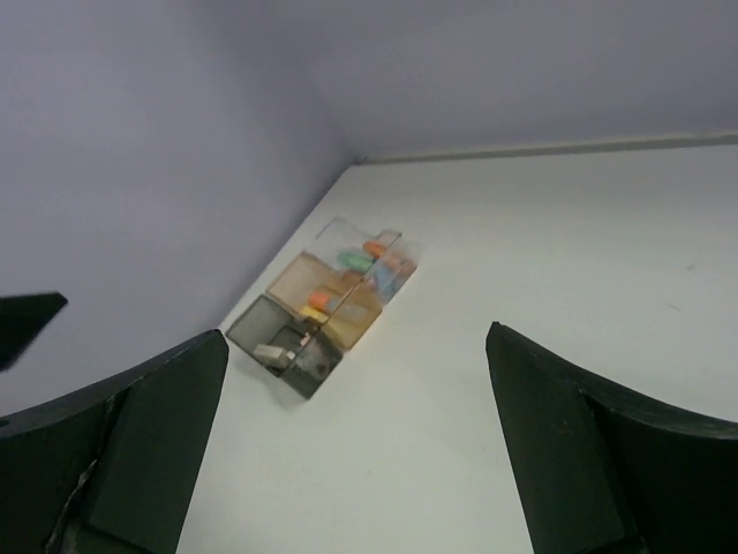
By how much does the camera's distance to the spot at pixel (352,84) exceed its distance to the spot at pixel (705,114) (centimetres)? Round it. 29 cm.
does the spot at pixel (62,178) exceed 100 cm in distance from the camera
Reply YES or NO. NO.
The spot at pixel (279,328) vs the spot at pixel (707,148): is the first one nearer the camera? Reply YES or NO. NO.
